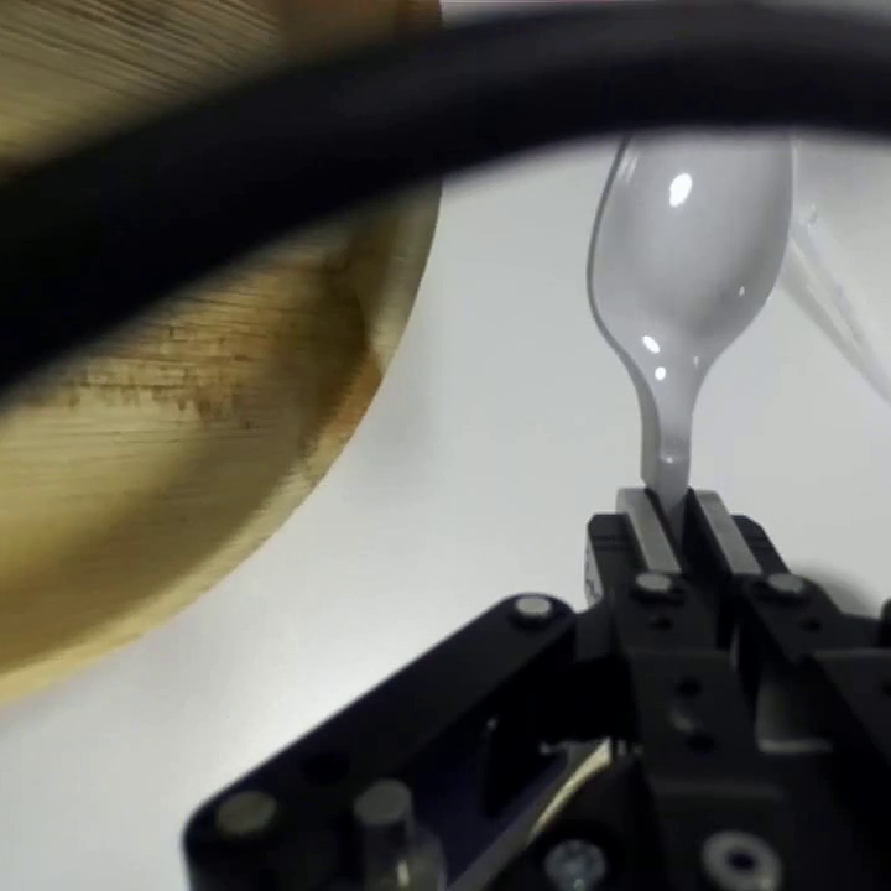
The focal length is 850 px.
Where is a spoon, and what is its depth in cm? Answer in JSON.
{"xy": [694, 206], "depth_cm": 16.3}
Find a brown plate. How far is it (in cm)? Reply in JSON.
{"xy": [51, 530], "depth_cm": 19.1}
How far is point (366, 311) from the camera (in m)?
0.193
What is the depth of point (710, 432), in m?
0.283
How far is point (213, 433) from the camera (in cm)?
20.0
